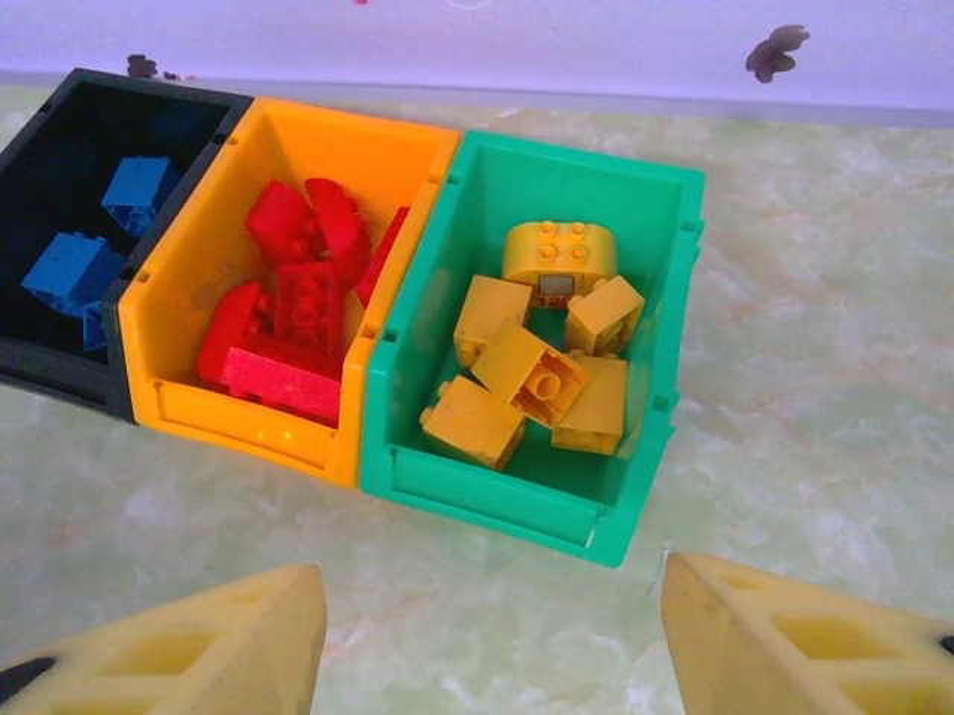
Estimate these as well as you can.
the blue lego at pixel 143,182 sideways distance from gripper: left: 21.0 cm
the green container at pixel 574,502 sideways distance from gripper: right: 3.7 cm
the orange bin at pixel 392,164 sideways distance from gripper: left: 5.0 cm
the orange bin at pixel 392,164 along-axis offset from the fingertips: 26.4 cm
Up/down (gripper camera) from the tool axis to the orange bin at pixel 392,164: up
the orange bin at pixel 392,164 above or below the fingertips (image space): above
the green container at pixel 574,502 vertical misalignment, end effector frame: down: 8.4 cm
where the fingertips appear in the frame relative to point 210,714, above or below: above
